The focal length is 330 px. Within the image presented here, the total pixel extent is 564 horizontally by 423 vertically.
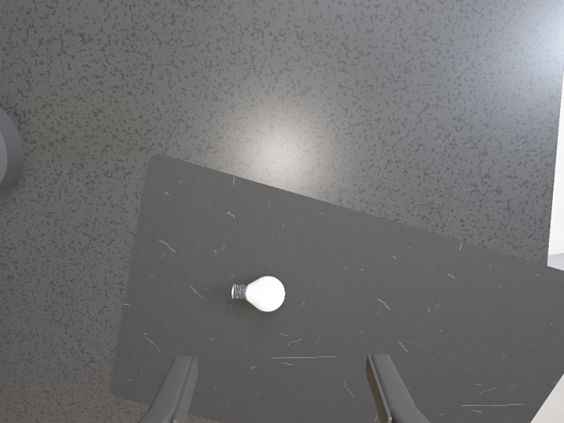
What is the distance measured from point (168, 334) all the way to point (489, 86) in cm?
37.1

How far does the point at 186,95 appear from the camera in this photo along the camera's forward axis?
27.1cm

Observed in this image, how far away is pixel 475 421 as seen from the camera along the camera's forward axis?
36.7 centimetres

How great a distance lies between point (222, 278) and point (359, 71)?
0.221 m

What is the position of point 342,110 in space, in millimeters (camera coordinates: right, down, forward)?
(50, -83, 272)

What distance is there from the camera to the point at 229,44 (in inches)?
10.19

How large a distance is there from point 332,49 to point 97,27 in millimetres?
185

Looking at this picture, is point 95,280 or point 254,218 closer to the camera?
point 254,218

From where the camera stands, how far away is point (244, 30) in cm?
25.6

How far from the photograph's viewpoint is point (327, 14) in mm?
252

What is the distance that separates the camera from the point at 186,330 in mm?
337

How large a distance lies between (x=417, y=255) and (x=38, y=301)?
376 millimetres

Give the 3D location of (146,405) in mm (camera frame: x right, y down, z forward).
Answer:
(-151, 217, 368)

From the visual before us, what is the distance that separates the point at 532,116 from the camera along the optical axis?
0.272 m

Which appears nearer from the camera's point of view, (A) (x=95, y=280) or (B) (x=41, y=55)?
(B) (x=41, y=55)

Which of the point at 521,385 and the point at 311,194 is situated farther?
the point at 521,385

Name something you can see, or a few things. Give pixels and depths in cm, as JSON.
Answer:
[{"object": "bulb", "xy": [261, 293], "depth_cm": 29.1}]

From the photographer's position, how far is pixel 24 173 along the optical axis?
0.292m
